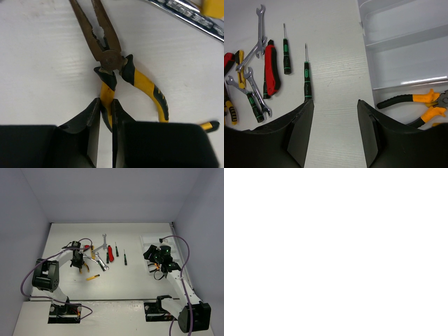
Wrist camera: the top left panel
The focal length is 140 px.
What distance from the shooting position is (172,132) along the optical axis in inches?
1.29

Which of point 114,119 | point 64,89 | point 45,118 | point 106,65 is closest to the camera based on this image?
point 114,119

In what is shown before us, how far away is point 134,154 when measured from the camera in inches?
1.19

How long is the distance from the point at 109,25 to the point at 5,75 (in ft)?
0.374

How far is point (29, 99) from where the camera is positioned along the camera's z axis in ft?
0.497

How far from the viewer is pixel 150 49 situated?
12.4cm

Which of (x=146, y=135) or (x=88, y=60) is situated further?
(x=88, y=60)

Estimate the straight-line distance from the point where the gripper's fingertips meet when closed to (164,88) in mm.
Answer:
67

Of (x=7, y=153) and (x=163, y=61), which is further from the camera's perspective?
(x=163, y=61)

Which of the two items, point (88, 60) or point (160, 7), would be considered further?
point (88, 60)

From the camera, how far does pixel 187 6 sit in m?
0.102

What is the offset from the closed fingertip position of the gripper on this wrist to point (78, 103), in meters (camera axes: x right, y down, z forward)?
(-0.031, 0.003, 0.008)

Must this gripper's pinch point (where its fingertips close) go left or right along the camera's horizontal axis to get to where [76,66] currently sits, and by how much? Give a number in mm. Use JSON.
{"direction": "left", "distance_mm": 27}

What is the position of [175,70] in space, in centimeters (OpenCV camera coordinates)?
(6.6, -1.6, 13.8)

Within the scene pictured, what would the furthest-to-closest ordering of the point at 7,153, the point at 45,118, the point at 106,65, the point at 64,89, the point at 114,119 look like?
the point at 45,118 → the point at 64,89 → the point at 106,65 → the point at 114,119 → the point at 7,153

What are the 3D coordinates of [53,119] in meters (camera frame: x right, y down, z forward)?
(-0.072, 0.042, 0.171)

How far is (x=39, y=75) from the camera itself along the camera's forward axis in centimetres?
13.5

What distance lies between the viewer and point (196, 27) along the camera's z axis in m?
0.111

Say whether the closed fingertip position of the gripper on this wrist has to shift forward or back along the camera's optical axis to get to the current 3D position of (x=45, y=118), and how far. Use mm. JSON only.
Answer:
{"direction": "forward", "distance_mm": 21}

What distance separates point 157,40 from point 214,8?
0.044 meters

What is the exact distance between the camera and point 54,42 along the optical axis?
0.117 metres

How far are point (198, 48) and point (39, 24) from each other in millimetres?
140

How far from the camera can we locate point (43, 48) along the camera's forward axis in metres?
0.120

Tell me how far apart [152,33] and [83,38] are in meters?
0.059

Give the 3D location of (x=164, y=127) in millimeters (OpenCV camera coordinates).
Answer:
(13, 10, 34)

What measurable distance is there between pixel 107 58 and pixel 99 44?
0.49 inches

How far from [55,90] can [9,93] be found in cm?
5.0
